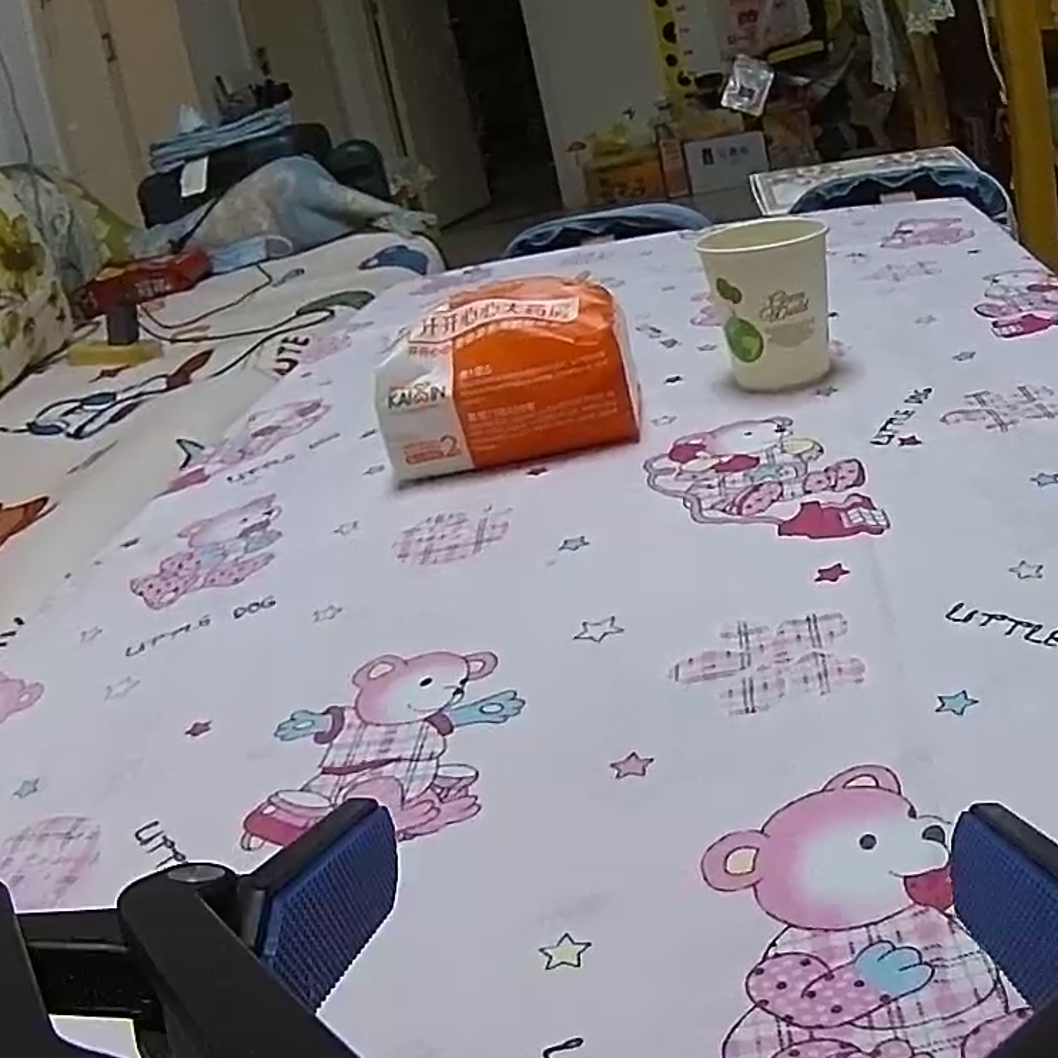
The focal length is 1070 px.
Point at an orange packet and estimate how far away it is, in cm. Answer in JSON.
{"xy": [518, 370], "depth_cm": 38.4}
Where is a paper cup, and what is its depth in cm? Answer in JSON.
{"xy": [772, 312], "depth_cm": 40.9}
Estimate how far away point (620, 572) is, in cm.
31.3
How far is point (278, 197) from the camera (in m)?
1.512
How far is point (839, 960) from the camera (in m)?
0.174
